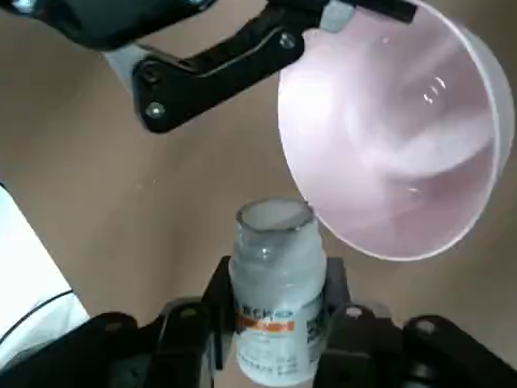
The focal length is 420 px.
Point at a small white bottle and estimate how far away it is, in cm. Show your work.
Position in the image: (277, 293)
Edge pixels: (232, 292), (322, 292)
Size in the image = 322 - 232 = 90 px
Actual size ~ 2.7 cm
Depth = focal length * actual size / size in the image = 420 * 2.7 / 90 = 12.6 cm
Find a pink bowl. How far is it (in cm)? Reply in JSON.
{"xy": [394, 132], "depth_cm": 22.6}
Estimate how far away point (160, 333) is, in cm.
10.1
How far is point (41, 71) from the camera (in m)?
0.627
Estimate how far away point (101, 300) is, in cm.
54.6
